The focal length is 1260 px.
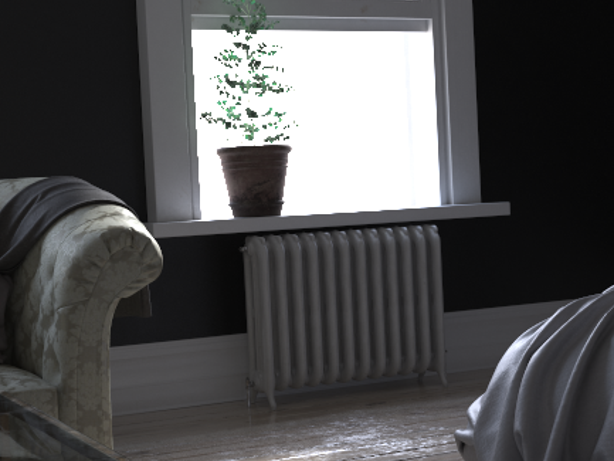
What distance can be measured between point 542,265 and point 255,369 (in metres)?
1.93

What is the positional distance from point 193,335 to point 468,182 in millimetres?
1708

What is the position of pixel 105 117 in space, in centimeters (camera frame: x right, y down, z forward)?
(-96, -54, 598)

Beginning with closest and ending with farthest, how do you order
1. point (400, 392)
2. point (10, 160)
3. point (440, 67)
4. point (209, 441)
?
point (209, 441) → point (10, 160) → point (400, 392) → point (440, 67)

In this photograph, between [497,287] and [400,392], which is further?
[497,287]

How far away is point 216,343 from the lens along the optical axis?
6221mm

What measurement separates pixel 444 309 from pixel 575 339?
2853 mm

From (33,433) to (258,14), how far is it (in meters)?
3.87

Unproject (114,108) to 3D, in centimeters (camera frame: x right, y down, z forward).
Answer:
(-92, -58, 600)

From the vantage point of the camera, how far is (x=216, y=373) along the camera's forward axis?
622 cm

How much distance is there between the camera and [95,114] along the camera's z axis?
5.96 metres

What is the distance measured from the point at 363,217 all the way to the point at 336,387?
91cm

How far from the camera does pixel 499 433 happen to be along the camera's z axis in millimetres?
3889

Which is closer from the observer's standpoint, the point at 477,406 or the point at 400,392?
the point at 477,406

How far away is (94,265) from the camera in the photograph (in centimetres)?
423

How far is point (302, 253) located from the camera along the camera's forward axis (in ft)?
20.1

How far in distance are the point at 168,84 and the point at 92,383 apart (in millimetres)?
2117

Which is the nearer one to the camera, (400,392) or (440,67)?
(400,392)

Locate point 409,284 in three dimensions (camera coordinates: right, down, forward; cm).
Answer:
(51, 27, 629)

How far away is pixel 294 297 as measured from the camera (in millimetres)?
6034

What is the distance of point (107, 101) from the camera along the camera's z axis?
19.6 ft

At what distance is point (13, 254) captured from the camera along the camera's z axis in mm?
4616

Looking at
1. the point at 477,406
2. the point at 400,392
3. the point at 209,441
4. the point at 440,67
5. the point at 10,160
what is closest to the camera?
the point at 477,406
